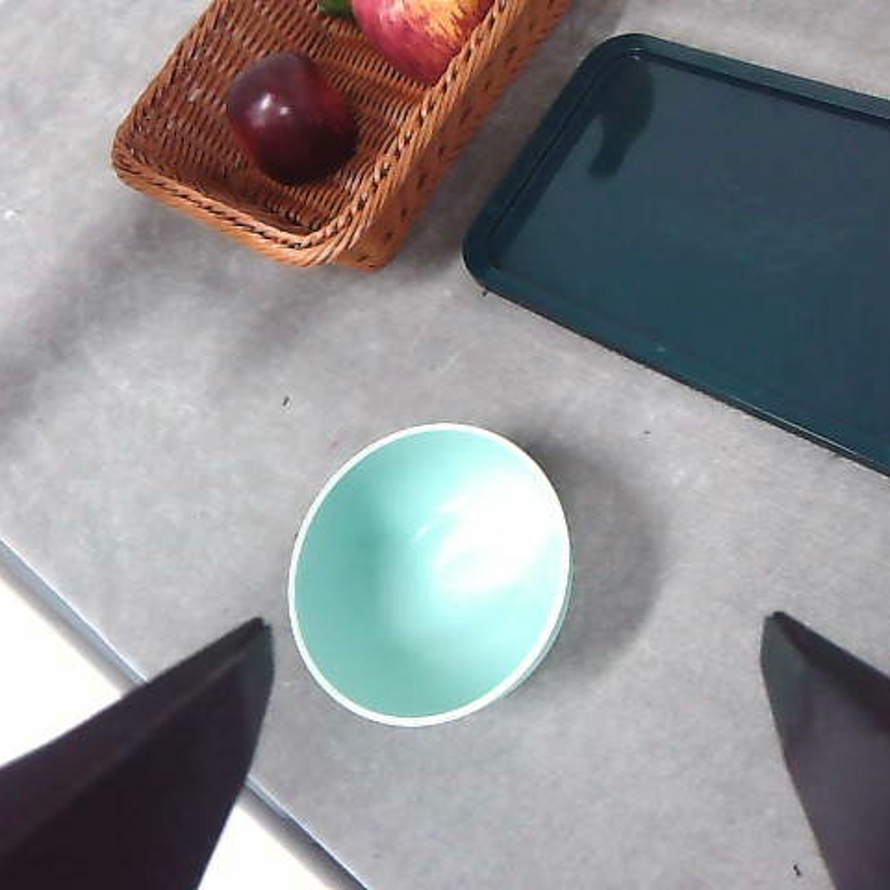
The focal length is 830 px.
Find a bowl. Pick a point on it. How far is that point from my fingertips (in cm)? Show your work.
Where the fingertips would meet: at (523, 643), depth ≈ 12.3 cm
Bowl: at (431, 573), depth ≈ 38.7 cm
Forward = object depth − fingertip depth = 38.7 − 12.3 = 26.4 cm
Right of the fingertips ≈ -4.1 cm
Down from the fingertips ≈ 3.1 cm
Total distance = √(forward² + right² + down²) = √(26.4² + (-4.1)² + 3.1²) = 26.9 cm
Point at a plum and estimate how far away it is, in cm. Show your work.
Position in the image: (290, 115)
Edges: (246, 151), (337, 87)
Size in pixels = √((337 − 246)² + (151 − 87)²) = 111 px
Actual size ≈ 6.1 cm
Depth = focal length × actual size / size in pixels = 830 × 6.1 / 111 = 45.6 cm
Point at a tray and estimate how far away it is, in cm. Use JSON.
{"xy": [800, 260], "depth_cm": 38.1}
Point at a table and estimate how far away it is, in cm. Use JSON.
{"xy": [134, 371], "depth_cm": 49.3}
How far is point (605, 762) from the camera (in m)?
0.335
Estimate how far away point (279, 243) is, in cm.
40.6
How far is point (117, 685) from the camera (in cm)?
42.2
